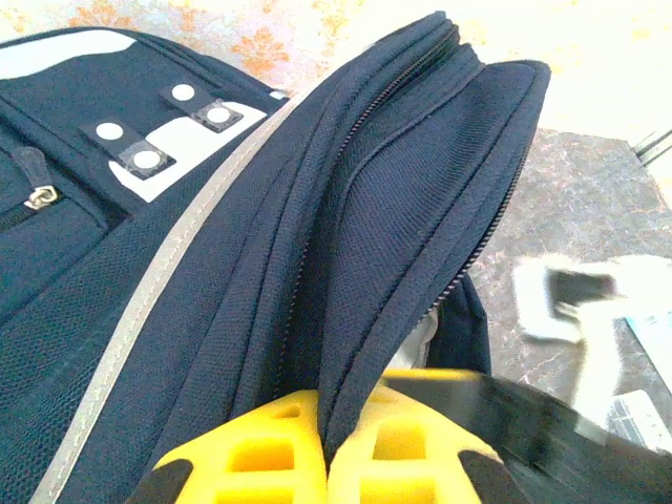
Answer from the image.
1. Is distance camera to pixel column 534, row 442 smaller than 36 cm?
Yes.
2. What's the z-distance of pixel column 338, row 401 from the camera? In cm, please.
7.0
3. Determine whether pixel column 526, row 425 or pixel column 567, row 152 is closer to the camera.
pixel column 526, row 425
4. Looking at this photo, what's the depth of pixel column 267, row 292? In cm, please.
9.4
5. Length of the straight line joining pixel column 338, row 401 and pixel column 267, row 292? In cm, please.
3.3
